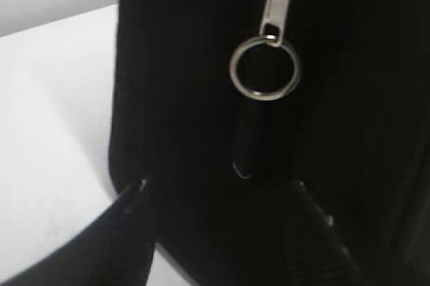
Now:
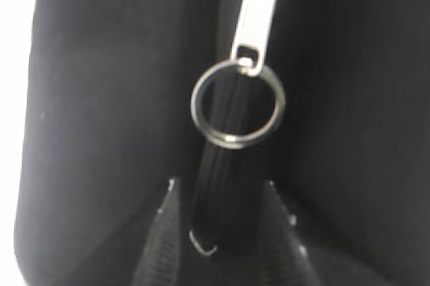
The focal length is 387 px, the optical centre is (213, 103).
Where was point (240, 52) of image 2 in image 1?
[266, 29]
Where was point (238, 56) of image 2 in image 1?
[265, 33]
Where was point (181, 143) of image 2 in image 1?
[225, 96]
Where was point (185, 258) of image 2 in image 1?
[228, 179]
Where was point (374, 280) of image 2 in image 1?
on the gripper
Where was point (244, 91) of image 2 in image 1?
[268, 59]
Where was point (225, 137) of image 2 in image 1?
[253, 94]
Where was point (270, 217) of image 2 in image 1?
on the gripper
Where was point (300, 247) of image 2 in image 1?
on the gripper
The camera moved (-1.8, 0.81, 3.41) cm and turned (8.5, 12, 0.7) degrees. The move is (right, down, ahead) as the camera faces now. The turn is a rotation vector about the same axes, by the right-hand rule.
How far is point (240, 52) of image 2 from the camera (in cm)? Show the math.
In image 1: (266, 29)
Lens distortion: small
Corrected for the turn = (266, 29) rotated by (-8.5, -12, -0.7) degrees = (184, 88)
Shift in x = 184 - 240 = -56 px
Pixels from centre = 184 - 213 = -29 px
Depth = (focal length * move right - pixels from centre * move ahead) / shift = (387 * (-1.8) - (-29) * 3.41) / (-56) = (-696.6 - (-98.89)) / (-56) = -597.71 / (-56) = 10.7 cm
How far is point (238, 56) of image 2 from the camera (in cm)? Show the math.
In image 1: (265, 33)
Lens distortion: small
Corrected for the turn = (265, 33) rotated by (-8.5, -12, -0.7) degrees = (183, 91)
Shift in x = 183 - 238 = -55 px
Pixels from centre = 183 - 213 = -30 px
Depth = (focal length * move right - pixels from centre * move ahead) / shift = (387 * (-1.8) - (-30) * 3.41) / (-55) = (-696.6 - (-102.3)) / (-55) = -594.3 / (-55) = 10.8 cm
